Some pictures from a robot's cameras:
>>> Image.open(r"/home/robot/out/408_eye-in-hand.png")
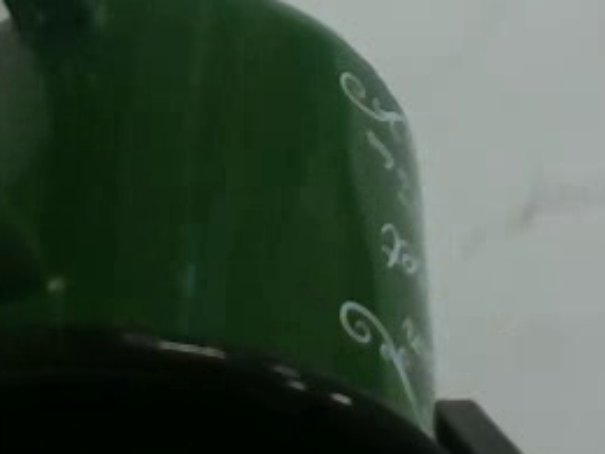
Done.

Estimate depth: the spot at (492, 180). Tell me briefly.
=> Roughly 35.6 cm.
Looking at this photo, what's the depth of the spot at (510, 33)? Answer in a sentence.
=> The camera is 35.6 cm from the spot at (510, 33).
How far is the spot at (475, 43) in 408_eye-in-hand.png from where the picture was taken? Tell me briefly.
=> 35.6 cm.
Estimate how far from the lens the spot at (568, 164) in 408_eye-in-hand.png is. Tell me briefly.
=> Looks like 35.6 cm.
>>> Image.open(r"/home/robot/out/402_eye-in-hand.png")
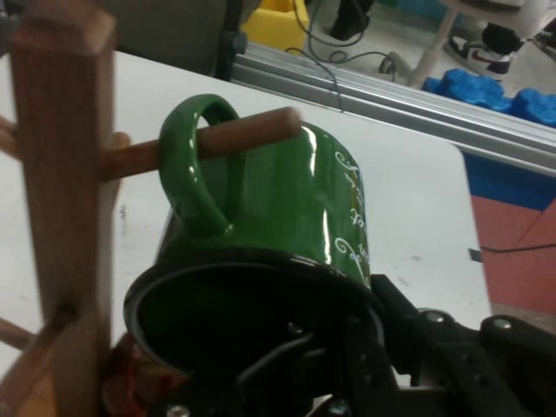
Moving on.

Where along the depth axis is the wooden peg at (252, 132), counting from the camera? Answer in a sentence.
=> It's roughly 15.2 cm from the lens.
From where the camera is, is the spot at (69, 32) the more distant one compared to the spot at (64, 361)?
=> no
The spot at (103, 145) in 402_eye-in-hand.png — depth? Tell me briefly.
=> Approximately 16.3 cm.
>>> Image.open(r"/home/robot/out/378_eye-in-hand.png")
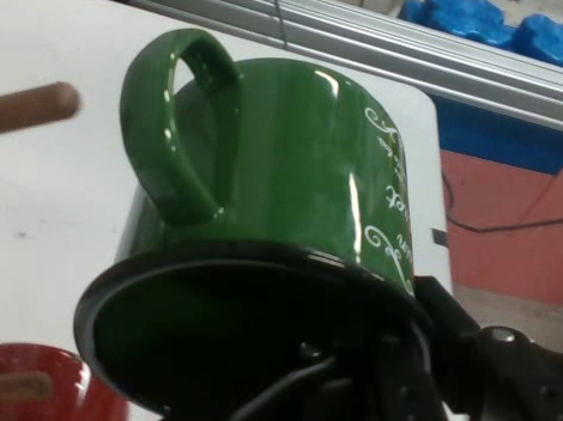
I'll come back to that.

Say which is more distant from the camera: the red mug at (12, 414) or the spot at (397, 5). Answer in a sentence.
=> It would be the spot at (397, 5).
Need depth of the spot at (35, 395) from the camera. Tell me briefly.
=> Close to 27.4 cm.
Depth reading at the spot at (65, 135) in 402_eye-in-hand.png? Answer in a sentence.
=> I'd say 15.4 cm.
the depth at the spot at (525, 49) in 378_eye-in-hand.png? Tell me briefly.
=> Close to 109.2 cm.
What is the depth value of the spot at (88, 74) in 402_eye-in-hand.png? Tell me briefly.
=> Depth: 14.0 cm.
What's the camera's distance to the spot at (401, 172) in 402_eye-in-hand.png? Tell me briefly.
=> Roughly 67.3 cm from the viewpoint.
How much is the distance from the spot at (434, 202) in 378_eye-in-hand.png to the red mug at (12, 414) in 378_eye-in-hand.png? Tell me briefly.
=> About 44.5 cm apart.
